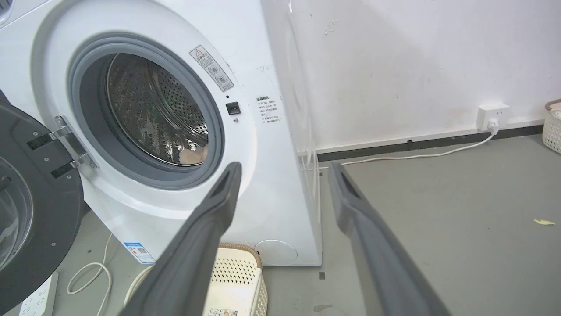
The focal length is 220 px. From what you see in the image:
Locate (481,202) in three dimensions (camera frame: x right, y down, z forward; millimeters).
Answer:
(623, 144, 633)

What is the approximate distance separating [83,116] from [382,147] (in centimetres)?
99.4

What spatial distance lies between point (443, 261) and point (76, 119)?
0.94 m

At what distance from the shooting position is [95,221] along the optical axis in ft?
3.47

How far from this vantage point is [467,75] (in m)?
0.75

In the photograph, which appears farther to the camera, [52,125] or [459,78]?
[459,78]

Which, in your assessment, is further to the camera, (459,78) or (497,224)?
(459,78)

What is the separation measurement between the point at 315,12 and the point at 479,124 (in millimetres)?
772

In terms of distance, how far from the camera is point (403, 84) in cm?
79.7

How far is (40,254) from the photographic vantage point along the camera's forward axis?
436 mm

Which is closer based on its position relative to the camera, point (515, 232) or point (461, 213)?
point (515, 232)

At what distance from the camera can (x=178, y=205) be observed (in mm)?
549

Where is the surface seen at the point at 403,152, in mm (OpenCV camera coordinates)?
(539, -13, 914)

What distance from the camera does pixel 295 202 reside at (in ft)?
1.50

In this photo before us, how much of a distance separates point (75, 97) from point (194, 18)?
32.9cm

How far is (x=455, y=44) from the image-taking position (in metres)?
0.71

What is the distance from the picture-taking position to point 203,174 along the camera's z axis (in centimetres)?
48.1

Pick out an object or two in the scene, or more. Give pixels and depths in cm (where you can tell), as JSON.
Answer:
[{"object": "white cable", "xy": [417, 156]}, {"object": "wall socket", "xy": [493, 115], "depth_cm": 77.8}, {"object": "cream basket", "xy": [236, 277], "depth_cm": 58.6}, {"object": "white washing machine", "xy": [271, 145], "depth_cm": 39.2}]
